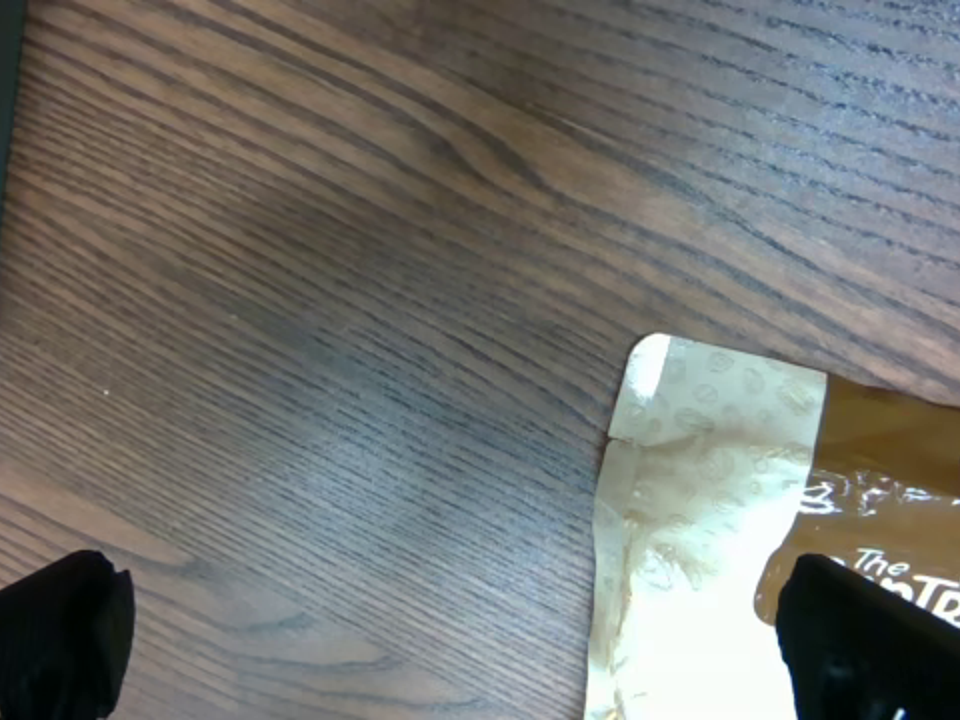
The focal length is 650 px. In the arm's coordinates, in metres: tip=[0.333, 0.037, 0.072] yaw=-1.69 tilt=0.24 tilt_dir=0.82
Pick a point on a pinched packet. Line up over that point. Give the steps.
Pinched packet: at (775, 463)
Going straight down, the gripper lands at: (486, 398)
Gap right in the image: about 0.072 m
Gap up in the image: about -0.011 m
Image right, in the arm's axes = (cos(yaw), sin(yaw)) = (cos(-1.69), sin(-1.69)) = (-0.119, -0.993)
Image up, in the arm's axes = (-sin(yaw), cos(yaw)) = (0.993, -0.119)
Move = gap right * image right + gap up * image up = 0.072 * (-0.119, -0.993) + (-0.011) * (0.993, -0.119) = (-0.019, -0.070) m
Target = tip + move = (0.333, 0.037) + (-0.019, -0.070) = (0.314, -0.033) m
Length of the move = sqrt((-0.019)^2 + (-0.070)^2) = 0.073 m
Lined up to begin with (within 0.02 m)? 0.073 >= 0.02, so no
